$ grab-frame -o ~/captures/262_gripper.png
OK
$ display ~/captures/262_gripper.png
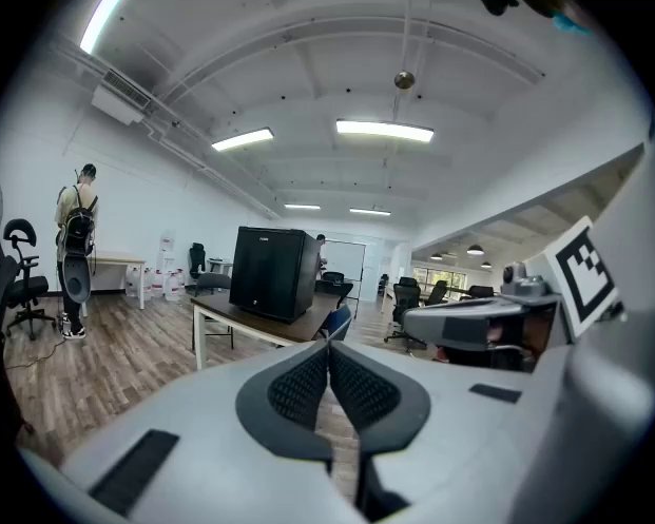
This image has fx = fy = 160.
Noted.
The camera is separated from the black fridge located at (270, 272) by 0.82m.
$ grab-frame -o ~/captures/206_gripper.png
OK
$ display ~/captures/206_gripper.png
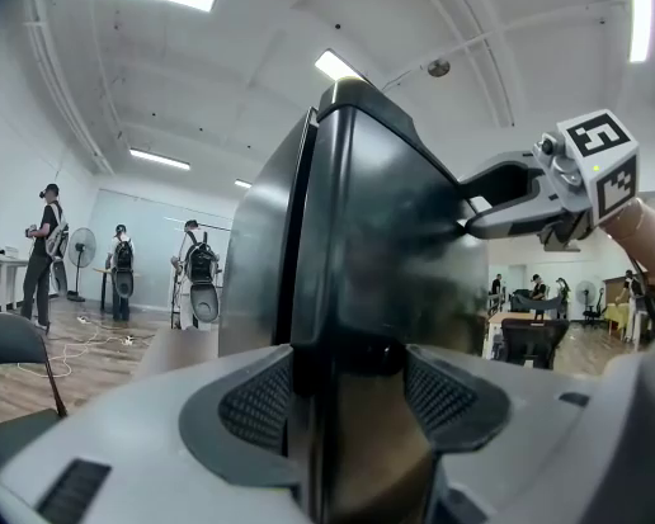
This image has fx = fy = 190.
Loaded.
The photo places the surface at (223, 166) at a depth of 4.40m.
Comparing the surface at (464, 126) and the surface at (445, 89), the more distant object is the surface at (464, 126).
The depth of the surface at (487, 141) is 2.00m.
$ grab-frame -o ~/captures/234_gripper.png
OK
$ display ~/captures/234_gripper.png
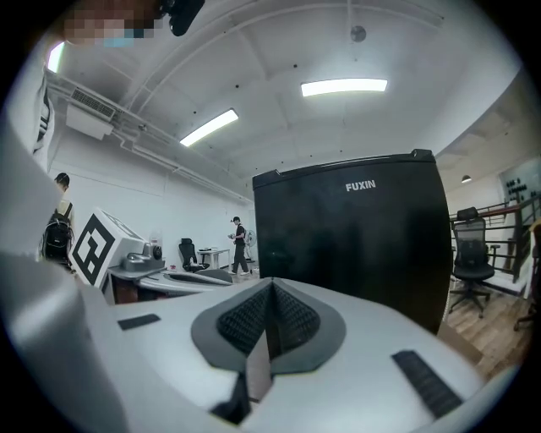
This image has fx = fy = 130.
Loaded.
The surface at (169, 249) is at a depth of 2.54m.
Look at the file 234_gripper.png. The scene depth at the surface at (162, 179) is 2.56m.
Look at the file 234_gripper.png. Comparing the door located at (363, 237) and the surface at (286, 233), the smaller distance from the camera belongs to the door located at (363, 237).
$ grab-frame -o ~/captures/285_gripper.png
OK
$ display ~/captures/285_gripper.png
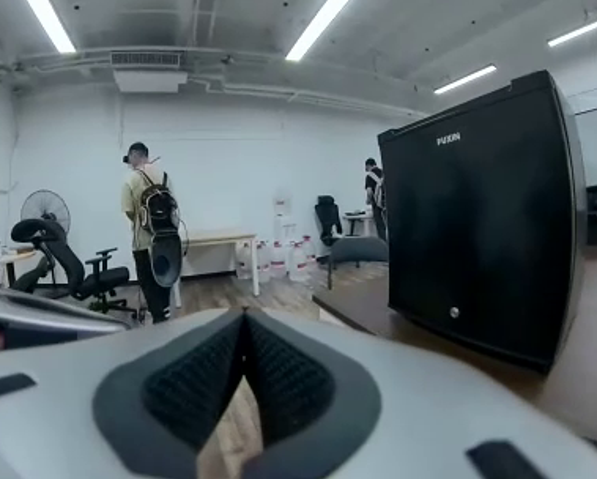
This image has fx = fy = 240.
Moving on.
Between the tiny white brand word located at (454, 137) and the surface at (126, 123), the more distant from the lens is the surface at (126, 123).
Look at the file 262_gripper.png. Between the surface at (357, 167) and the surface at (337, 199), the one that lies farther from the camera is the surface at (337, 199).
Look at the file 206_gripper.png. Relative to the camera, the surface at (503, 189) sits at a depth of 0.18m.
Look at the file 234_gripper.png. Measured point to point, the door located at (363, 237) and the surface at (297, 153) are 4.73m apart.
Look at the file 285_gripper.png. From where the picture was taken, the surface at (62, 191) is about 2.38m away.
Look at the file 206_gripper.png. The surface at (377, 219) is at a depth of 0.11m.
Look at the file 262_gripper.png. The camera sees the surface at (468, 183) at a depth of 2.41m.
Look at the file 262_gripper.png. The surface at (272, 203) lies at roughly 5.85m from the camera.
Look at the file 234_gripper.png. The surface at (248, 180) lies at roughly 5.69m from the camera.
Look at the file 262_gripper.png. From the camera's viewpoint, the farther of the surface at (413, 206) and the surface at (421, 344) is the surface at (413, 206).
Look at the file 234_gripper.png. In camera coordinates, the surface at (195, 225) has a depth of 3.44m.
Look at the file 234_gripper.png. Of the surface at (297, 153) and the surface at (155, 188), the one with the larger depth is the surface at (297, 153).
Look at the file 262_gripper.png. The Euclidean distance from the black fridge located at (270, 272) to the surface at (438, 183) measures 5.11m.
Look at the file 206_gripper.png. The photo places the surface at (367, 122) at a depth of 0.11m.
